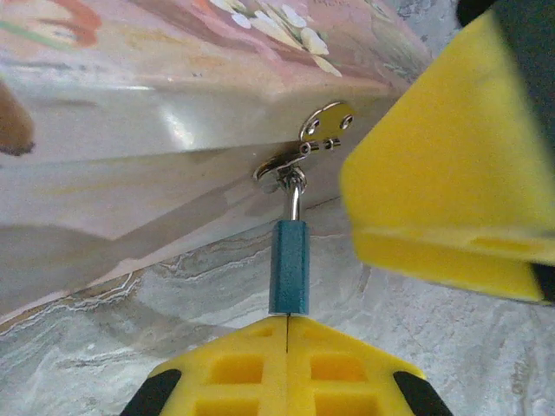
Would you say the spot at pixel (x=477, y=315) is behind the spot at pixel (x=350, y=172), depth-wise, from the camera's view? Answer yes or no.

yes

is the spot at pixel (x=81, y=396) more distant from the lens than the spot at pixel (x=532, y=314)
Answer yes or no.

no

What's the range from the camera to the spot at pixel (x=290, y=159)? Use a full sentence.

The spot at pixel (x=290, y=159) is at a depth of 0.099 m.

Can you tell how far the spot at pixel (x=69, y=401) is from the camera? Use a full sentence.

Relative to the camera, the spot at pixel (x=69, y=401) sits at a depth of 0.091 m.

Could you work out the distance between the spot at pixel (x=350, y=172) and the spot at pixel (x=69, y=401)? Use a full sentence.

The distance separating the spot at pixel (x=350, y=172) and the spot at pixel (x=69, y=401) is roughly 0.096 m.

What's the spatial distance between the spot at pixel (x=477, y=315) and the spot at pixel (x=325, y=124)? Use a full sentence.

The spot at pixel (x=477, y=315) and the spot at pixel (x=325, y=124) sit about 0.195 m from each other.

